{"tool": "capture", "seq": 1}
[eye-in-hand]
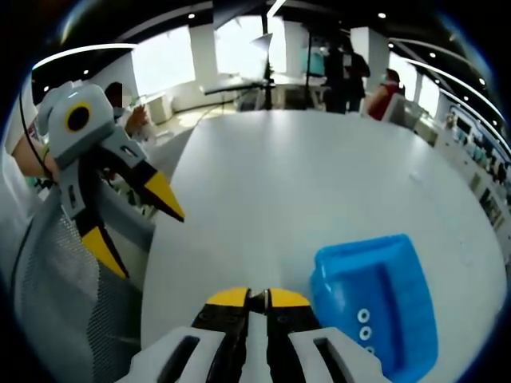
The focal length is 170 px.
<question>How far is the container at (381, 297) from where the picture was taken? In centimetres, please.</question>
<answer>13.8cm</answer>
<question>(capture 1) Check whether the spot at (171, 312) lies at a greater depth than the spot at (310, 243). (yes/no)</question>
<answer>no</answer>
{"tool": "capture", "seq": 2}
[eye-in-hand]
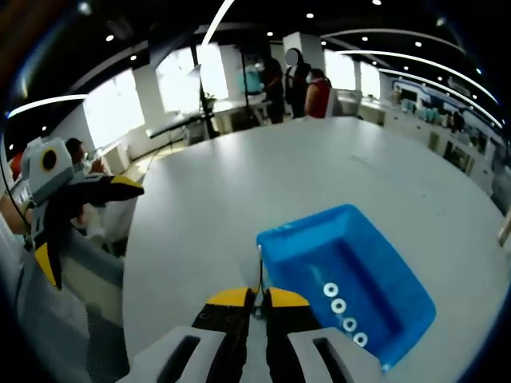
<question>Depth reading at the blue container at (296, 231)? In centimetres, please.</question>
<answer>17.3cm</answer>
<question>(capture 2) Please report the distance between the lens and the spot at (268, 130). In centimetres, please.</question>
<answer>67.5cm</answer>
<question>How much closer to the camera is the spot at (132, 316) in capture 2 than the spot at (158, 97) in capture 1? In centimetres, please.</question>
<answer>245.2cm</answer>
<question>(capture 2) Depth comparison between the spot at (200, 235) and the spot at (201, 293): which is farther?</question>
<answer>the spot at (200, 235)</answer>
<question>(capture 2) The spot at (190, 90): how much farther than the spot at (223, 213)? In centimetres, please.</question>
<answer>37.2cm</answer>
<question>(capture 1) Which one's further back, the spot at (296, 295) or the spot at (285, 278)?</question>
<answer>the spot at (285, 278)</answer>
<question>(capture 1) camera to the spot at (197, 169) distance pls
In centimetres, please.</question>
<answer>32.6cm</answer>
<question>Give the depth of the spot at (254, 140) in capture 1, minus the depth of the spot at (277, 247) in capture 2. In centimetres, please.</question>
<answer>22.5cm</answer>
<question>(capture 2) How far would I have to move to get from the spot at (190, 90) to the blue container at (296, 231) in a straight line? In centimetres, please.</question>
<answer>85.8cm</answer>
